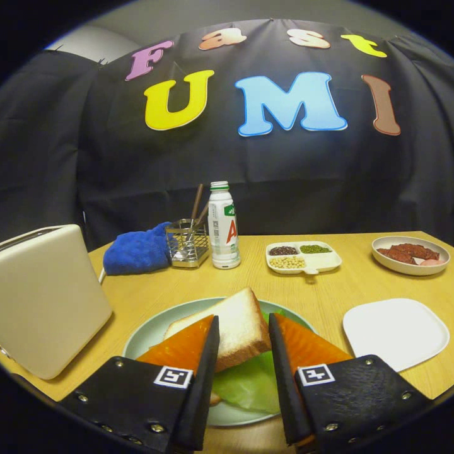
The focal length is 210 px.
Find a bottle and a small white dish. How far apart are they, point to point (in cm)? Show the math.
Bottle: pixel (221, 202), depth ≈ 41.8 cm
Small white dish: pixel (322, 262), depth ≈ 41.8 cm
Offset in the image plane ≈ 25.8 cm
Depth offset = 41.8 − 41.8 = 0.0 cm
Total distance = √(offset in the image plane² + depth offset²) = √(25.8² + 0.0²) = 25.8 cm
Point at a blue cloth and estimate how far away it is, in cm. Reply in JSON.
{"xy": [137, 254], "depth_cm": 43.3}
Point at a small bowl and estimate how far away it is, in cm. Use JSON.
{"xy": [386, 241], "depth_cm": 47.6}
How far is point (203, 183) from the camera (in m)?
0.702
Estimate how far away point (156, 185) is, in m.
0.739
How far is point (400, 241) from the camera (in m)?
0.465
